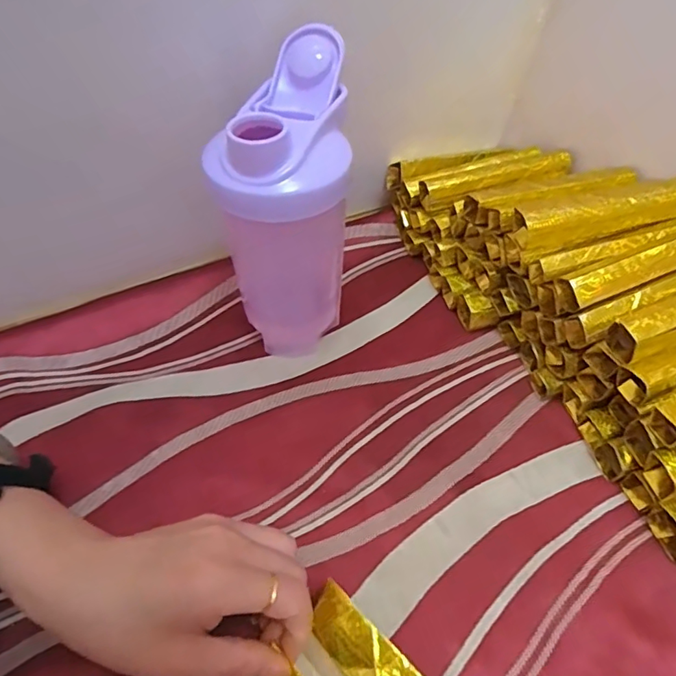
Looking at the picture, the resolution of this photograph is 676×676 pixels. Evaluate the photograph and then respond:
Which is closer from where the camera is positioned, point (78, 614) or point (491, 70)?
point (78, 614)

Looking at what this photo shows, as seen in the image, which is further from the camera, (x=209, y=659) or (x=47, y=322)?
(x=47, y=322)

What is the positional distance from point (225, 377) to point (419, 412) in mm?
143

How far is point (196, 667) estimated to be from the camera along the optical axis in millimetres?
228

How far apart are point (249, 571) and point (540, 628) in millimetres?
158

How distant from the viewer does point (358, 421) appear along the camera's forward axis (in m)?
0.350

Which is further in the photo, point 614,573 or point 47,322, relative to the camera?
point 47,322

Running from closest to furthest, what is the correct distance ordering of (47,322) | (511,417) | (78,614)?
1. (78,614)
2. (511,417)
3. (47,322)

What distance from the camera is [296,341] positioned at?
0.382m

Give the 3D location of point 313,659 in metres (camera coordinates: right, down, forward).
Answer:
(-0.012, 0.165, 0.261)

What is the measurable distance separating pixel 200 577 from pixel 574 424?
0.846 ft

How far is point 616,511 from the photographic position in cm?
30.9

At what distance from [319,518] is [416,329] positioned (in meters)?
0.167

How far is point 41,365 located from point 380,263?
0.283 metres

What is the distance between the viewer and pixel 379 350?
392 mm

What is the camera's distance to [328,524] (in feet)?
1.001

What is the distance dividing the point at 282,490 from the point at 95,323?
19.8cm

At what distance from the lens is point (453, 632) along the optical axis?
268 millimetres

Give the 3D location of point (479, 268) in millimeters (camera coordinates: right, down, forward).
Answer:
(110, -54, 397)

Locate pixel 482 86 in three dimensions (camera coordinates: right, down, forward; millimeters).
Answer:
(130, -225, 457)

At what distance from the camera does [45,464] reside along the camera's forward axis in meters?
0.306

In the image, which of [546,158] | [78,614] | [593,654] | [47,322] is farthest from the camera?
[546,158]

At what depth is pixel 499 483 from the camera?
321 millimetres
